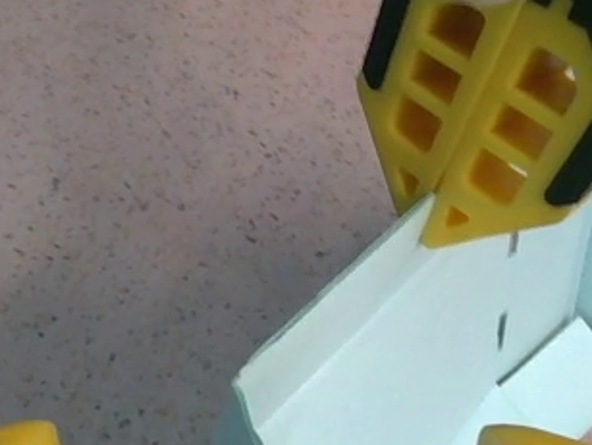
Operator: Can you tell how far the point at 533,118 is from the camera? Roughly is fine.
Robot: 5 inches.
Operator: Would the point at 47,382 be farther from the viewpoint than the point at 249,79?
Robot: No.
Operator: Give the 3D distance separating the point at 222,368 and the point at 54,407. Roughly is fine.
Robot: 3 inches.
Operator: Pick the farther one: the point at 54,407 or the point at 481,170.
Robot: The point at 54,407.
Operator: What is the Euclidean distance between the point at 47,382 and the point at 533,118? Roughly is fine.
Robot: 9 inches.
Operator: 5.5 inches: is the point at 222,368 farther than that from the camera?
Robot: Yes.
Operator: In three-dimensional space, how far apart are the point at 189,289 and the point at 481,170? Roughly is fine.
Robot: 8 inches.
